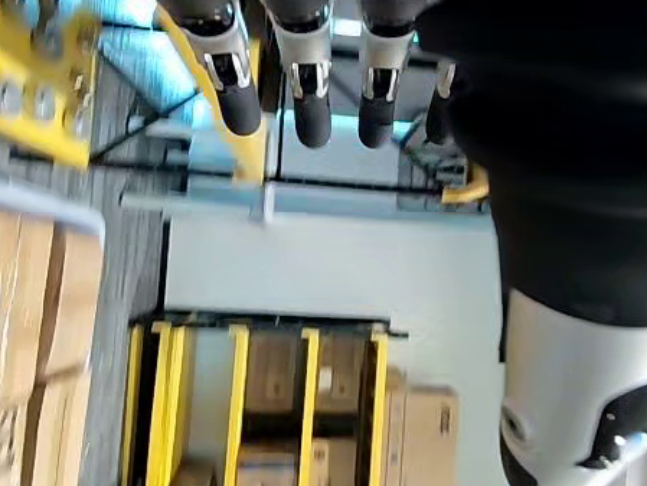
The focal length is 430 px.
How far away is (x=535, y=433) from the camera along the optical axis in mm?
145

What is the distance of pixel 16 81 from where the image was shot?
92.9 cm

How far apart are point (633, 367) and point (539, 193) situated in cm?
7.4

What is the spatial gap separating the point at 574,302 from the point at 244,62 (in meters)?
0.119

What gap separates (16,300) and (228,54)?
47.2 cm

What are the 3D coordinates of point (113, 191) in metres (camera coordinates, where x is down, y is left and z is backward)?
(-0.223, 0.899, -1.986)

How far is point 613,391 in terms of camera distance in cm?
11.9

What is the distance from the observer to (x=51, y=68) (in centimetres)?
103.3

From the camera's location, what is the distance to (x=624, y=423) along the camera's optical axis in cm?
12.5

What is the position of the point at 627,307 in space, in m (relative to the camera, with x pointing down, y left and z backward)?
(0.016, -0.077, -0.104)

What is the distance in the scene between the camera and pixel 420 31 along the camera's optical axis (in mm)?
74

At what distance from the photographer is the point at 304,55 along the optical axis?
134 mm

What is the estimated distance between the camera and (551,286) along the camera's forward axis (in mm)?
112

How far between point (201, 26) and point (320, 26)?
32 mm

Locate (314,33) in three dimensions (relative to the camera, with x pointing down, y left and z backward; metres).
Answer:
(-0.059, 0.002, -0.125)

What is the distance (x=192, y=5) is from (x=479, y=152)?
0.072m

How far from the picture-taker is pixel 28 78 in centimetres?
96.2
